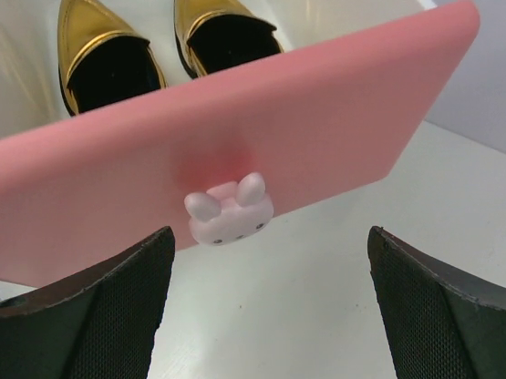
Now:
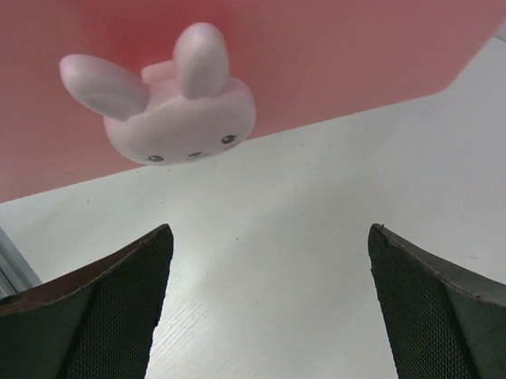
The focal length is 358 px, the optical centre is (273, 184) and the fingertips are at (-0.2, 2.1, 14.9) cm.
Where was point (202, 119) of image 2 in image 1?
[248, 217]
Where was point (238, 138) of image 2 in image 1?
[264, 225]
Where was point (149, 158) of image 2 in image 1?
[214, 241]
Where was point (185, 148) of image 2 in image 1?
[235, 234]
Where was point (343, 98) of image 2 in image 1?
[319, 189]
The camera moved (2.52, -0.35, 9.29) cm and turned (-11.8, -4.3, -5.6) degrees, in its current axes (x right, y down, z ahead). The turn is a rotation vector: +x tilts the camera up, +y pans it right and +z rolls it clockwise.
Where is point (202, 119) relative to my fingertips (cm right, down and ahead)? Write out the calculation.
Match in image 1: (248, 217)
Lens distortion: small
Corrected for the turn = (248, 217) rotated by (11.8, 4.3, 5.6) degrees = (275, 142)
Shift in x = 275 − 202 = 73 px
Pixels from centre = 275 − 273 = 2 px
Depth = (focal length × move right − pixels from centre × move ahead) / shift = (358 × 2.52 − 2 × 9.29) / 73 = (902.16 − 18.58) / 73 = 883.58 / 73 = 12.1 cm
Right of the camera = (x − centre x) × depth / focal length = (202 − 273) × 12.1 / 358 = -2.4 cm
Down from the camera = (y − centre y) × depth / focal length = (119 − 184) × 12.1 / 358 = -2.2 cm
From the fingertips = (right, down, depth) − fingertips = (-2.4, -2.2, 12.1) − (-0.2, 2.1, 14.9) = (-2.2, -4.3, -2.8) cm
Between the fingers? no
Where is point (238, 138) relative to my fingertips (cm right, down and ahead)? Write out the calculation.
Match in image 1: (264, 225)
Lens distortion: small
Corrected for the turn = (264, 225) rotated by (11.8, 4.3, 5.6) degrees = (291, 151)
Shift in x = 291 − 238 = 53 px
Pixels from centre = 291 − 273 = 18 px
Depth = (focal length × move right − pixels from centre × move ahead) / shift = (358 × 2.52 − 18 × 9.29) / 53 = (902.16 − 167.22) / 53 = 734.94 / 53 = 13.9 cm
Right of the camera = (x − centre x) × depth / focal length = (238 − 273) × 13.9 / 358 = -1.4 cm
Down from the camera = (y − centre y) × depth / focal length = (138 − 184) × 13.9 / 358 = -1.8 cm
From the fingertips = (right, down, depth) − fingertips = (-1.4, -1.8, 13.9) − (-0.2, 2.1, 14.9) = (-1.2, -3.9, -1.0) cm
Between the fingers? no
